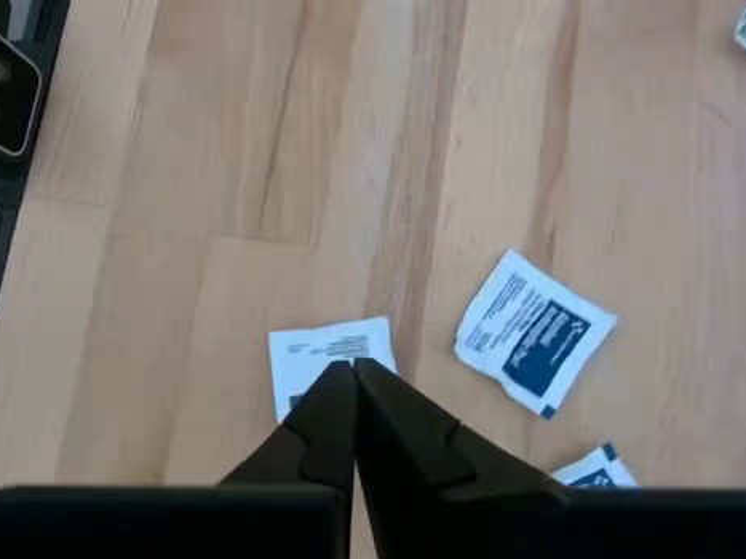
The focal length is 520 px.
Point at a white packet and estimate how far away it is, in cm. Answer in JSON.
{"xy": [532, 329], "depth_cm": 19.9}
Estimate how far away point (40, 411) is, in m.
0.217
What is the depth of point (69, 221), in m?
0.228
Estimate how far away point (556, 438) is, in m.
0.195
